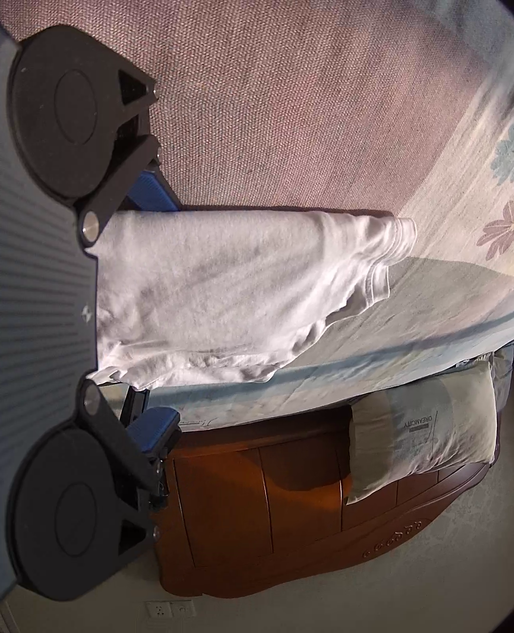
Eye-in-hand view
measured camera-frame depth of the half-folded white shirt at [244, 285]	19 centimetres.
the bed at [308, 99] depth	10 centimetres.
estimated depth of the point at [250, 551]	71 centimetres.
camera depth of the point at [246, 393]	50 centimetres.
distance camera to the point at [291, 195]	15 centimetres.
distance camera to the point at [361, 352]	43 centimetres.
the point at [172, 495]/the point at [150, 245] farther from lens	The point at [172, 495].
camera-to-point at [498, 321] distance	47 centimetres.
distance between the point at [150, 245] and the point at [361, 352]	38 centimetres.
